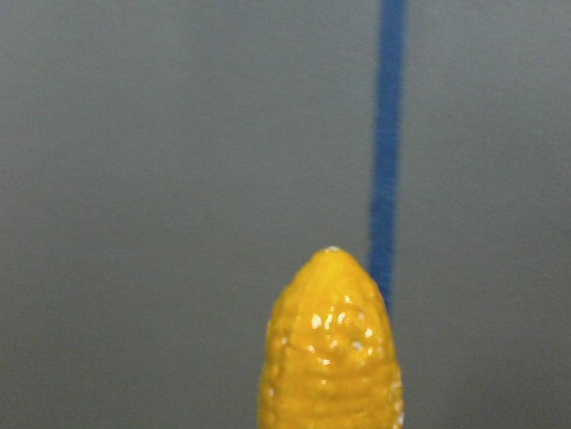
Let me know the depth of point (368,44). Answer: 19.2 centimetres
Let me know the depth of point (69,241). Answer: 21.2 centimetres
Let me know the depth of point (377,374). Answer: 10.6 centimetres
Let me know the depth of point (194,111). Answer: 20.3 centimetres
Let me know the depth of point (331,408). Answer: 10.3 centimetres
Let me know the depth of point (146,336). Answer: 20.7 centimetres
